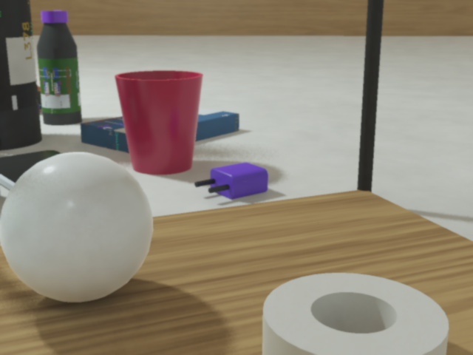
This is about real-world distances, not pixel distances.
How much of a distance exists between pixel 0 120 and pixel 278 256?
1.290 ft

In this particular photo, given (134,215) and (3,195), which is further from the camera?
(3,195)

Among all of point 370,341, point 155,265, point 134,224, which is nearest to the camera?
point 370,341

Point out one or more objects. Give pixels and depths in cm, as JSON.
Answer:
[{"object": "bottle", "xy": [58, 71], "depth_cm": 72.0}, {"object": "ball", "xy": [76, 227], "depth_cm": 24.2}]

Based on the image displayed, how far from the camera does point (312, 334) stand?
21.3 cm

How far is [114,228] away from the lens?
0.250 m

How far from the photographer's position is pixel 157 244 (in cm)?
34.2

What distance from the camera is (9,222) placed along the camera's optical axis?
0.821 feet

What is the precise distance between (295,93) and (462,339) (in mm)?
779

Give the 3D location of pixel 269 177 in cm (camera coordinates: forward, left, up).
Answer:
(51.9, -2.8, 0.0)

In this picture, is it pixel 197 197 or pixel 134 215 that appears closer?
pixel 134 215

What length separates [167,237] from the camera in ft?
1.158

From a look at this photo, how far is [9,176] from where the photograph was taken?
493 millimetres

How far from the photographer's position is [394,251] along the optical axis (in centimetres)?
33.3

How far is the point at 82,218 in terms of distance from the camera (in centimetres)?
24.4

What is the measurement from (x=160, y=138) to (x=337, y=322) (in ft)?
0.985

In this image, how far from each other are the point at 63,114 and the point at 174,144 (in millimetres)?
271

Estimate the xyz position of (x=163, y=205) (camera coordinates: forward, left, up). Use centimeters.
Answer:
(44.9, 5.4, -2.0)
